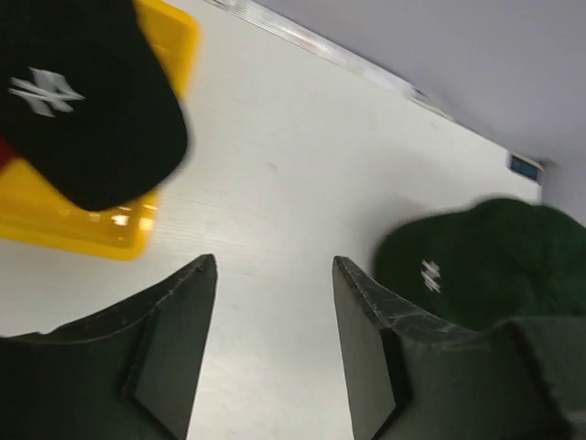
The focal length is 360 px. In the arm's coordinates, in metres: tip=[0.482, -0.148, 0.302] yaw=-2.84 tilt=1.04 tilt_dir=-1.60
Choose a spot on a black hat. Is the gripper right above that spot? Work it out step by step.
Black hat: at (90, 112)
Going straight down, the gripper lands at: (158, 254)
Gap right in the picture ≈ -0.072 m
Gap up in the picture ≈ 0.116 m
Picture right, in the arm's axes = (cos(yaw), sin(yaw)) = (cos(-2.84), sin(-2.84)) = (-0.955, -0.297)
Picture up, in the arm's axes = (-sin(yaw), cos(yaw)) = (0.297, -0.955)
Move = gap right · picture right + gap up · picture up = -0.072 · (-0.955, -0.297) + 0.116 · (0.297, -0.955) = (0.103, -0.089) m
New position = tip + move = (0.482, -0.148) + (0.103, -0.089) = (0.585, -0.237) m
Distance to move = √(0.103² + (-0.089)²) = 0.136 m
Lined up (within 0.02 m)? 0.136 ≥ 0.02, so no
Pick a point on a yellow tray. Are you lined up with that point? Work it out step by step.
Yellow tray: at (37, 215)
Going straight down, the gripper lands at: (158, 254)
Gap right in the picture ≈ -0.114 m
Gap up in the picture ≈ 0.038 m
Picture right, in the arm's axes = (cos(yaw), sin(yaw)) = (cos(-2.84), sin(-2.84)) = (-0.955, -0.297)
Picture up, in the arm's axes = (-sin(yaw), cos(yaw)) = (0.297, -0.955)
Move = gap right · picture right + gap up · picture up = -0.114 · (-0.955, -0.297) + 0.038 · (0.297, -0.955) = (0.120, -0.002) m
New position = tip + move = (0.482, -0.148) + (0.120, -0.002) = (0.602, -0.150) m
Distance to move = √(0.120² + (-0.002)²) = 0.120 m
Lined up (within 0.02 m)? 0.120 ≥ 0.02, so no
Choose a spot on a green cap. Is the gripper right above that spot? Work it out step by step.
Green cap: at (504, 258)
Going straight down, the gripper lands at: (158, 254)
Gap right in the picture ≈ 0.299 m
Gap up in the picture ≈ -0.005 m
Picture right, in the arm's axes = (cos(yaw), sin(yaw)) = (cos(-2.84), sin(-2.84)) = (-0.955, -0.297)
Picture up, in the arm's axes = (-sin(yaw), cos(yaw)) = (0.297, -0.955)
Move = gap right · picture right + gap up · picture up = 0.299 · (-0.955, -0.297) + (-0.005) · (0.297, -0.955) = (-0.287, -0.084) m
New position = tip + move = (0.482, -0.148) + (-0.287, -0.084) = (0.195, -0.232) m
Distance to move = √((-0.287)² + (-0.084)²) = 0.299 m
Lined up (within 0.02 m)? 0.299 ≥ 0.02, so no
